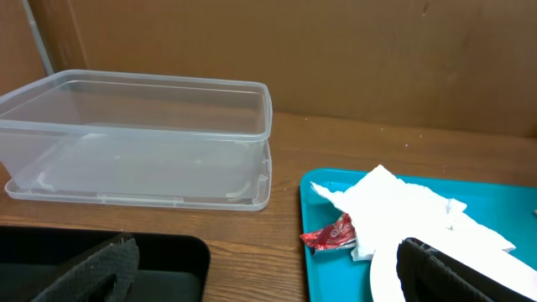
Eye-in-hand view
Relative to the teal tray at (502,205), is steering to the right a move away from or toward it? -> toward
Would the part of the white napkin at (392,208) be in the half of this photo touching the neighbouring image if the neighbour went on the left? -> no
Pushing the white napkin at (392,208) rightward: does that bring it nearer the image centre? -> no
